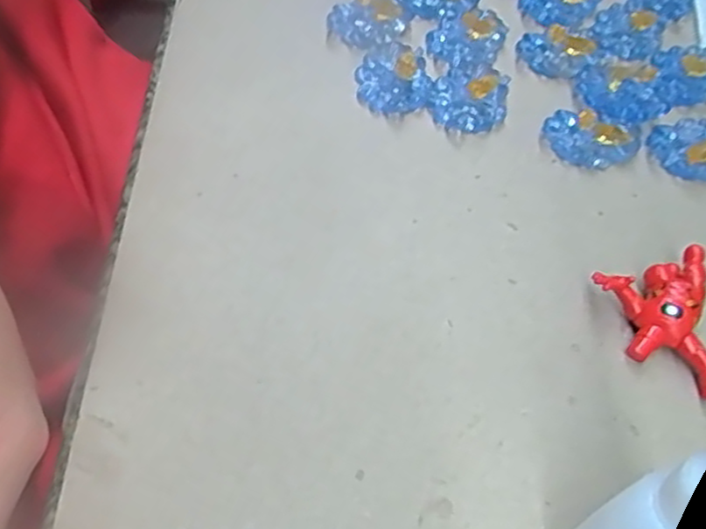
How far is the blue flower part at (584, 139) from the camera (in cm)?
26.9
